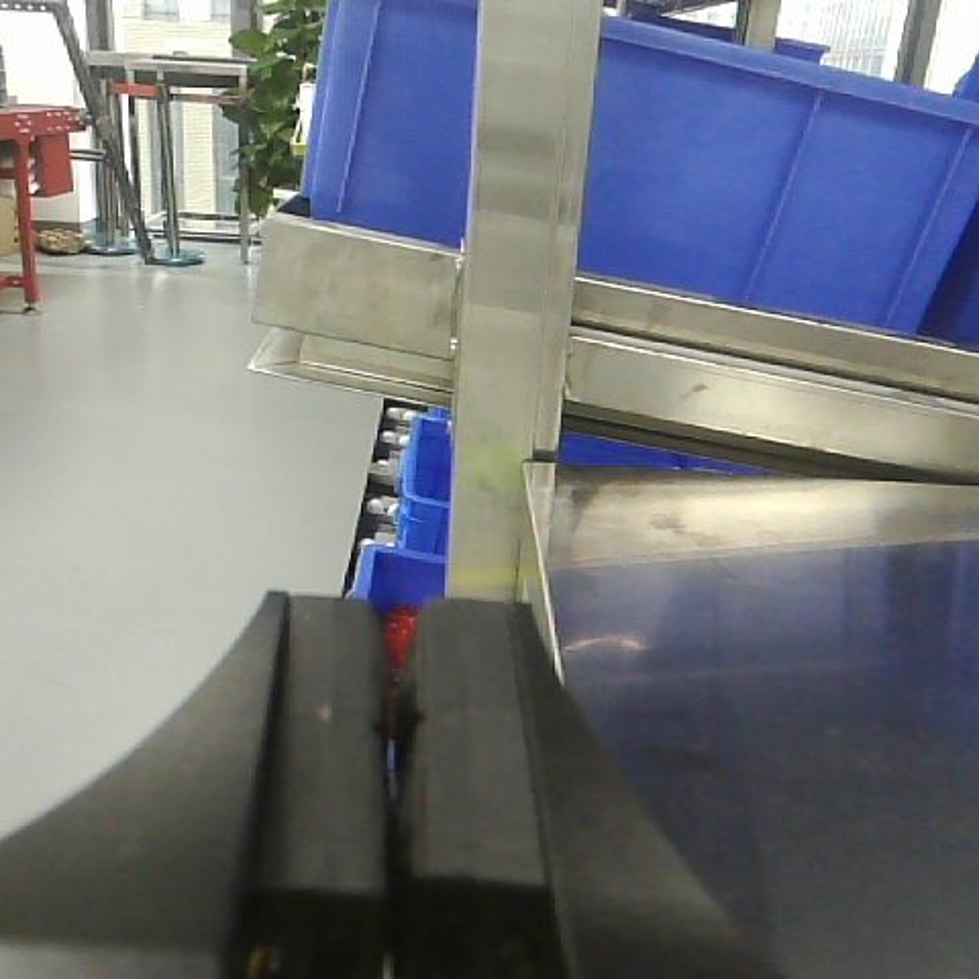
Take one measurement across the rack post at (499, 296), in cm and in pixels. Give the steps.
Physical size ≈ 6.3 cm
Opposite edges: (459, 294), (571, 302)
Size in pixels = √((571 − 459)² + (302 − 294)²) = 112 px
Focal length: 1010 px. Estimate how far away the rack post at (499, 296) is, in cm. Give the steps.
Distance = focal length × physical size / size in pixels = 1010 × 6.3 / 112 = 56.8 cm
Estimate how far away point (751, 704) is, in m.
0.31
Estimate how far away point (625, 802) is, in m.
0.08
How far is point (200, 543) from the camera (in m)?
1.99
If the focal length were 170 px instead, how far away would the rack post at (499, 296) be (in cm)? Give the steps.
Distance = focal length × physical size / size in pixels = 170 × 6.3 / 112 = 9.6 cm
